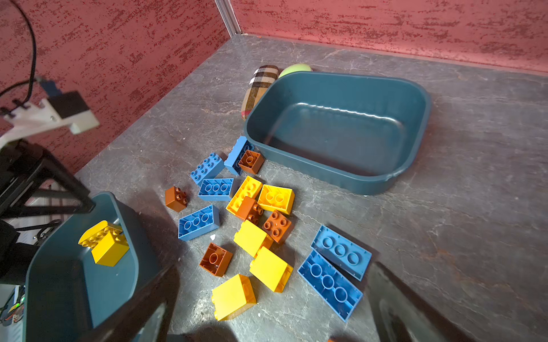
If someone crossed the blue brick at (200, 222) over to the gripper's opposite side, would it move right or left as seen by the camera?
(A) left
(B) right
(B)
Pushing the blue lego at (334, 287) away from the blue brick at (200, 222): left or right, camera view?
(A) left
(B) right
(B)
